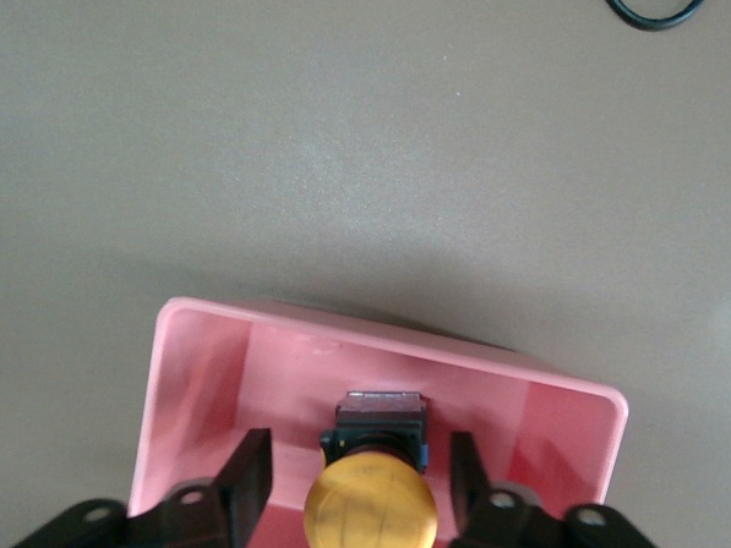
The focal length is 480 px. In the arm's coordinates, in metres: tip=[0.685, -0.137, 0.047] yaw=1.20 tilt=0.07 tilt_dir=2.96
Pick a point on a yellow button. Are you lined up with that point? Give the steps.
Yellow button: pixel (371, 515)
Spot straight below the gripper: (363, 455)
Offset right in the image: about 0.005 m
Offset up in the image: about -0.004 m
Image right, in the arm's axes = (cos(yaw), sin(yaw)) = (cos(1.20), sin(1.20)) = (0.362, 0.932)
Image up, in the arm's axes = (-sin(yaw), cos(yaw)) = (-0.932, 0.362)
Move = offset right * image right + offset up * image up = 0.005 * (0.362, 0.932) + (-0.004) * (-0.932, 0.362) = (0.006, 0.003) m
New position = tip + move = (0.685, -0.137) + (0.006, 0.003) = (0.691, -0.134) m
Length of the move = sqrt(0.006^2 + 0.003^2) = 0.007 m
Lined up (within 0.02 m)? 0.007 < 0.02, so yes
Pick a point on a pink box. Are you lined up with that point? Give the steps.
Pink box: pixel (369, 332)
Spot straight below the gripper: (363, 455)
Offset right in the image: about 0.003 m
Offset up in the image: about 0.044 m
Image right, in the arm's axes = (cos(yaw), sin(yaw)) = (cos(1.20), sin(1.20)) = (0.362, 0.932)
Image up, in the arm's axes = (-sin(yaw), cos(yaw)) = (-0.932, 0.362)
Move = offset right * image right + offset up * image up = 0.003 * (0.362, 0.932) + 0.044 * (-0.932, 0.362) = (-0.040, 0.019) m
New position = tip + move = (0.685, -0.137) + (-0.040, 0.019) = (0.645, -0.118) m
Length of the move = sqrt((-0.040)^2 + 0.019^2) = 0.044 m
Lined up (within 0.02 m)? 0.044 >= 0.02, so no
